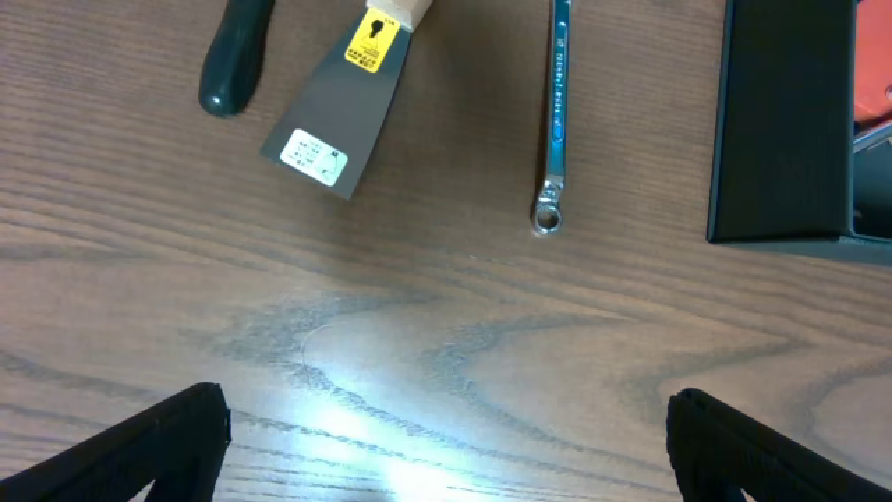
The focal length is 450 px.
### Are the gripper fingertips closer than 0.07 m to the wrench at (547, 214)?
no

### Are the gripper fingertips closer than 0.4 m to the putty knife at (324, 137)?
yes

